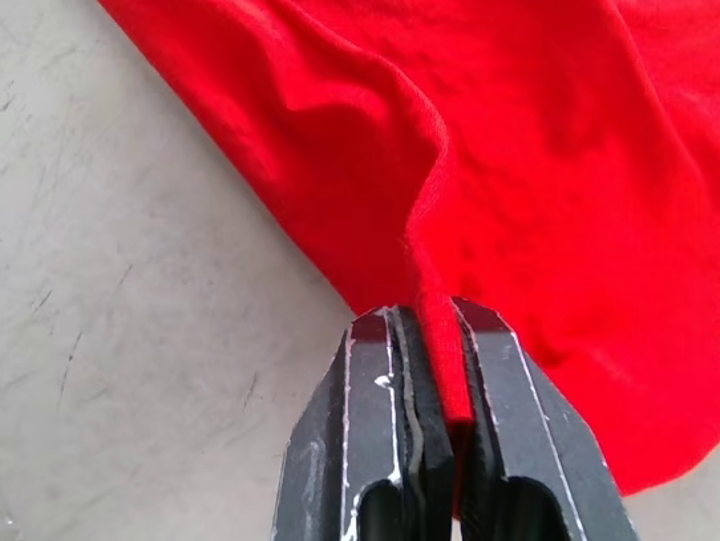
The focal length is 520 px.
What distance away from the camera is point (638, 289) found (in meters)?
0.13

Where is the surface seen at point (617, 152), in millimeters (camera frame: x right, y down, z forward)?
(71, -33, 141)

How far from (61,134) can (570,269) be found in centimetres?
14.2

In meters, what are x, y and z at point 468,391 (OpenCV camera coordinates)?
(0.014, 0.016, 0.067)

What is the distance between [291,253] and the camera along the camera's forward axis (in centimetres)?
13.8

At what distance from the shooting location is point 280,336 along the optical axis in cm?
13.7

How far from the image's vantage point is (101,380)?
0.14 m

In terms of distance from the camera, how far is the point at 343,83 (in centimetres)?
13.4

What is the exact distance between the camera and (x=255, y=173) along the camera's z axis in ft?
0.45

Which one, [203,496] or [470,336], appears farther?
[203,496]

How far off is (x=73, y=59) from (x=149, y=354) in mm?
86

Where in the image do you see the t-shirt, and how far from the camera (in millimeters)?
(586, 144), 140 millimeters

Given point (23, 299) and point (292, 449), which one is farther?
point (23, 299)

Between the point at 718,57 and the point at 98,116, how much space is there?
0.605ft

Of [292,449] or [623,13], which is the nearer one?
[292,449]

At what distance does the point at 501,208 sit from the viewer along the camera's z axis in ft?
0.43

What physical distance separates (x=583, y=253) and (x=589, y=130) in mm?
36

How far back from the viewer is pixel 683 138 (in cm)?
14.3
